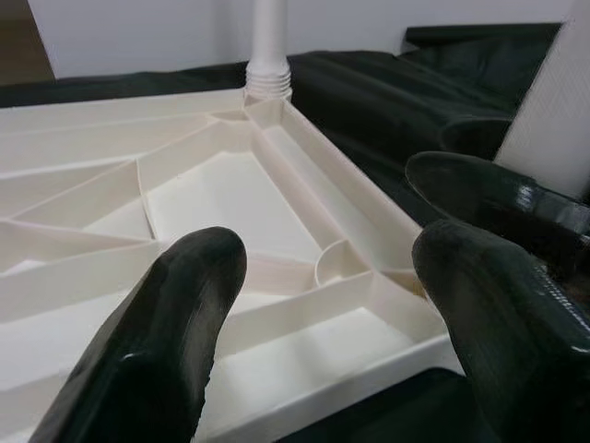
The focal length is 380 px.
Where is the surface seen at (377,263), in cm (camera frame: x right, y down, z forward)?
(5.3, 2.8, 26.2)

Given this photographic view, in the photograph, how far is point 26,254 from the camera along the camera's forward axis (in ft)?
0.764

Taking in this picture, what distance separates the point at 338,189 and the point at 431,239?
0.761 ft

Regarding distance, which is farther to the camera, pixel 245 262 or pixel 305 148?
pixel 305 148

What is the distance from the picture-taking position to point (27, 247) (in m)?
0.231

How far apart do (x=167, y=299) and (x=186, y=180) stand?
283 millimetres

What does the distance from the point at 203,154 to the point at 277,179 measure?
8.2 cm

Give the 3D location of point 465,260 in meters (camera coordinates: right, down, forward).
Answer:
(0.034, 0.008, 0.079)

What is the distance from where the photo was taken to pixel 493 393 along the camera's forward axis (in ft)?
0.221

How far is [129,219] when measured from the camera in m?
0.281

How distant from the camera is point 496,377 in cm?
6.7

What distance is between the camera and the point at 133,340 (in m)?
0.058

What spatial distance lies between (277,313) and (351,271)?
6.1 cm

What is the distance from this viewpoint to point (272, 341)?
0.684ft

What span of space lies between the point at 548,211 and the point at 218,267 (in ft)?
0.380

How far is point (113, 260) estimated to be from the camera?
0.717ft

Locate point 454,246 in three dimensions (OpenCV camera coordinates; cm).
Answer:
(3.4, 0.5, 8.5)

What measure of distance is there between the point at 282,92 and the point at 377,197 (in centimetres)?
21.7

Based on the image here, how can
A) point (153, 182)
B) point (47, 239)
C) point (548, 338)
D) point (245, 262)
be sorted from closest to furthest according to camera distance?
point (548, 338) → point (245, 262) → point (47, 239) → point (153, 182)

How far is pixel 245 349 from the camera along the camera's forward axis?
0.201 m

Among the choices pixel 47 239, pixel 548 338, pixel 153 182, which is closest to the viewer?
pixel 548 338

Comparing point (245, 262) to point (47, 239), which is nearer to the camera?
point (245, 262)
